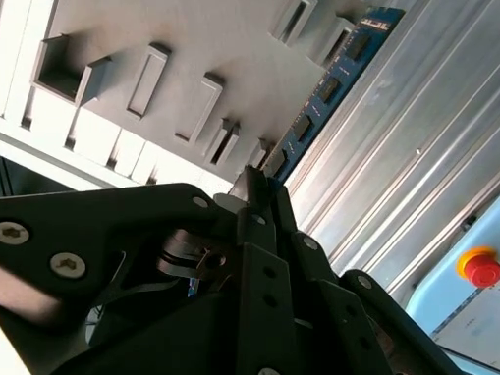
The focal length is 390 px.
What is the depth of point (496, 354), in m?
0.427
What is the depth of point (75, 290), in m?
0.071
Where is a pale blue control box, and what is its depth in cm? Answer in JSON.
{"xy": [493, 329], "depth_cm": 40.7}
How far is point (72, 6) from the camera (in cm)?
28.7
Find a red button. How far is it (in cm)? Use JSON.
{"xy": [482, 270], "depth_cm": 34.2}
